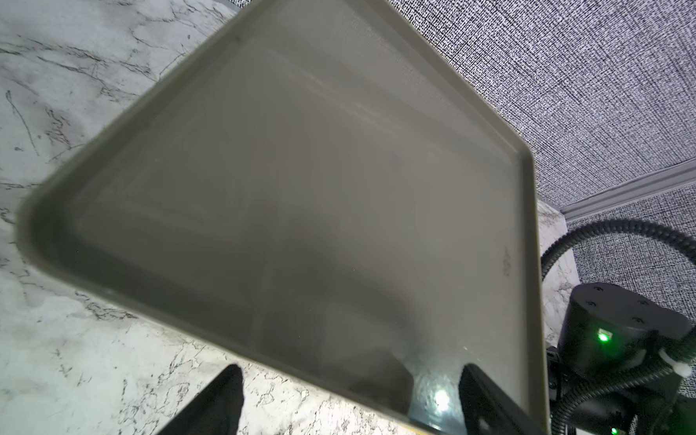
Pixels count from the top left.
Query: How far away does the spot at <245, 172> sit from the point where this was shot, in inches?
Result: The range from the camera to the spot at <245, 172> is 4.0 in.
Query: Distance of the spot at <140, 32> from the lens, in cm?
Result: Measured from the camera, the spot at <140, 32> is 29.7 cm away.
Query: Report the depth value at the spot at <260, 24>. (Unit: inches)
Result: The z-distance from the camera to the spot at <260, 24> is 4.9 in.
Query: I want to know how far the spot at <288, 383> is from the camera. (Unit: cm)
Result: In this image, the depth of the spot at <288, 383> is roughly 26.0 cm.
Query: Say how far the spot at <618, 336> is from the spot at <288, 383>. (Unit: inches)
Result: The spot at <618, 336> and the spot at <288, 383> sit about 10.7 in from each other.
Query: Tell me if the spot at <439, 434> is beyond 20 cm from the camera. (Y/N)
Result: N
